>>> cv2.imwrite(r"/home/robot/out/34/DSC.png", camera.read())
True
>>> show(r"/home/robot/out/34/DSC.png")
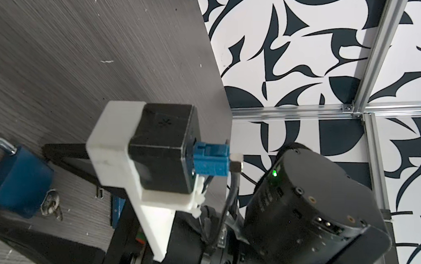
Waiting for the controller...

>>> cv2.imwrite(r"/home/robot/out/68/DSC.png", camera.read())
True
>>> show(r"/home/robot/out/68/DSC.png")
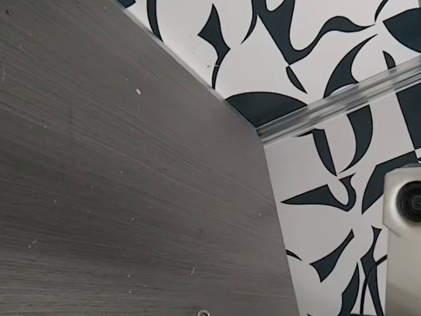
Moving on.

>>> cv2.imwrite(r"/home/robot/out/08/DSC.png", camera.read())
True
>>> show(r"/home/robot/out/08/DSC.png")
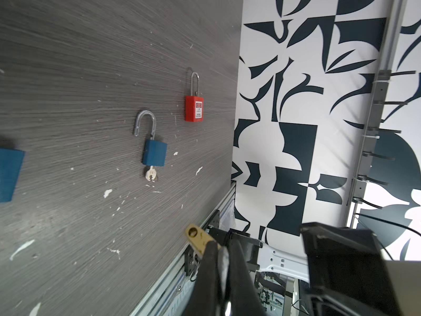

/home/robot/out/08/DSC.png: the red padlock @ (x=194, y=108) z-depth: 33.3 cm
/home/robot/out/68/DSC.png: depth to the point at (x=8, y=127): 37.1 cm
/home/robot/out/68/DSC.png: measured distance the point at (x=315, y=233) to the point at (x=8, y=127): 62.0 cm
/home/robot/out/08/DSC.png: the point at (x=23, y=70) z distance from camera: 13.8 cm
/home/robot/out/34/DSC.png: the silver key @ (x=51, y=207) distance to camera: 21.4 cm
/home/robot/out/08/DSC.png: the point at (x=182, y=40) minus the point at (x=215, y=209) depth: -28.5 cm
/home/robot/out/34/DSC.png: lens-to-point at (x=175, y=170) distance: 11.5 cm
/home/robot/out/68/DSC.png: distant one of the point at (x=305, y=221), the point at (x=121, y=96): the point at (x=305, y=221)
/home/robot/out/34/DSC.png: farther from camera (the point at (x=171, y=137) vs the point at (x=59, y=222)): the point at (x=59, y=222)
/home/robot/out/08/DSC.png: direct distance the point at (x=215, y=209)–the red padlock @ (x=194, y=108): 35.7 cm
